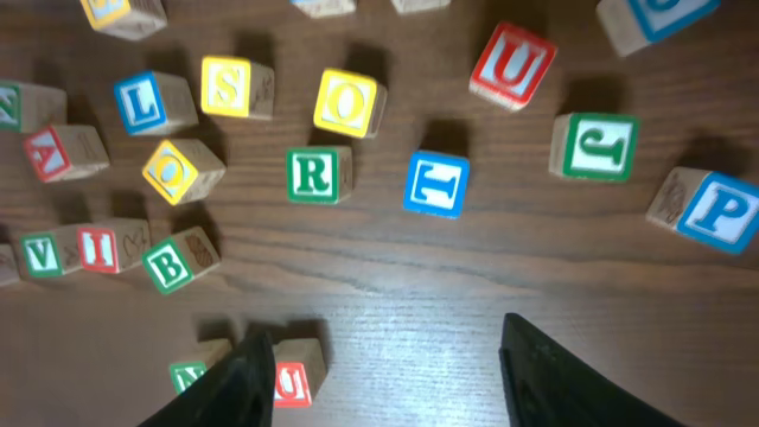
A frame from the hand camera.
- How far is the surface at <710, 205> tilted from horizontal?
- Roughly 0 degrees.
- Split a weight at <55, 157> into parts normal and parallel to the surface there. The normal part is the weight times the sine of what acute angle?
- Roughly 90 degrees.
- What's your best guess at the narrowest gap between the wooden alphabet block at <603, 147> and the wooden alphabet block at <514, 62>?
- Roughly 0.7 inches.
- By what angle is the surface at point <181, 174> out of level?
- Roughly 1 degree.
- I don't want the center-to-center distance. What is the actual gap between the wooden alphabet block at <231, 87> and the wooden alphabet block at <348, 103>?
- Roughly 1.5 inches.
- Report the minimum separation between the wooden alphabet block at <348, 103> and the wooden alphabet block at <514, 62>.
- Roughly 1.7 inches.
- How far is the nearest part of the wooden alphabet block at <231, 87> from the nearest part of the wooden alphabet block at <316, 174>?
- Roughly 1.1 inches.
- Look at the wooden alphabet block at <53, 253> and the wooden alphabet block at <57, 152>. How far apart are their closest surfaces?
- Roughly 1.3 inches.
